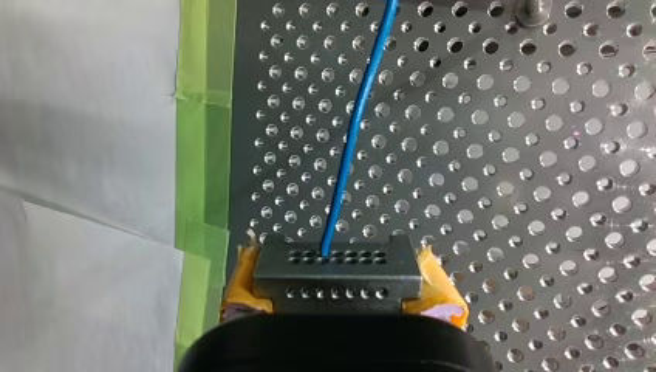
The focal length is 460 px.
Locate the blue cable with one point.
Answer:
[351,148]

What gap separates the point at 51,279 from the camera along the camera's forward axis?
1.499 feet

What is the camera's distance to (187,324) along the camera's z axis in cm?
38.5

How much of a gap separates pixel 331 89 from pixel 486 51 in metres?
0.098

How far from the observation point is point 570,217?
26.4 centimetres

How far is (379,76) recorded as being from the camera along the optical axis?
0.295 meters

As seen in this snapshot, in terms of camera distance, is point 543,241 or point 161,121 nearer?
point 543,241

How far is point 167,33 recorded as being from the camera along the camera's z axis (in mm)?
355

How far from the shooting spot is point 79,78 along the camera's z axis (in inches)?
15.71

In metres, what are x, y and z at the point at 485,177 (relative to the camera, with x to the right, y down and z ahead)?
(0.093, -0.013, 0.279)

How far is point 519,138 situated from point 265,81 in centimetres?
17.2

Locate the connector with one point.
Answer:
[338,264]

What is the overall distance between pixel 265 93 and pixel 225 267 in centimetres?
13.6

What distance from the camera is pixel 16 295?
1.602ft

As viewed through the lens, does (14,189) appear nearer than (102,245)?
No

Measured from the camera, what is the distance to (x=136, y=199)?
1.279 ft

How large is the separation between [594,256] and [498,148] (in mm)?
81

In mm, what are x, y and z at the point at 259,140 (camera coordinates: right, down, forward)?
(-51, -43, 337)

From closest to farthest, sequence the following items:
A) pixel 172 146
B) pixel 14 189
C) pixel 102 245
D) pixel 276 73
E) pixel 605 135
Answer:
pixel 605 135 < pixel 276 73 < pixel 172 146 < pixel 102 245 < pixel 14 189
